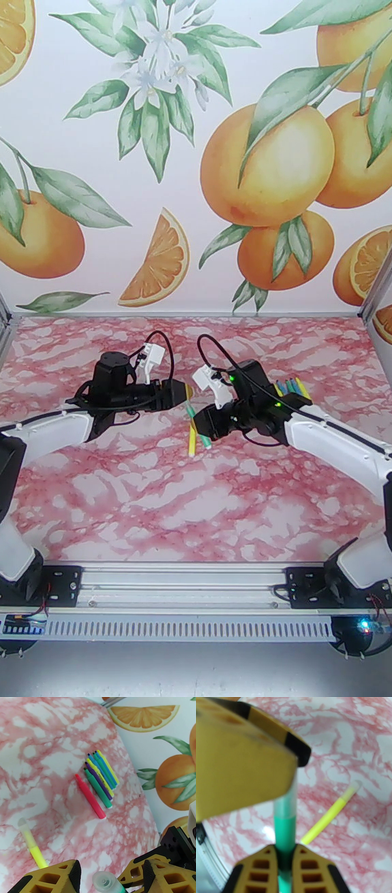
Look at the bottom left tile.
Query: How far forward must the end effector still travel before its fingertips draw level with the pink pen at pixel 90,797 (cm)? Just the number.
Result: 22.0
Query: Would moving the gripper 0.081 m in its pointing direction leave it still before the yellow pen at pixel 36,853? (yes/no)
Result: No
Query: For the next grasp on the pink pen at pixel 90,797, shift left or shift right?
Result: left
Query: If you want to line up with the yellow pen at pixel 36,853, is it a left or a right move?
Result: left
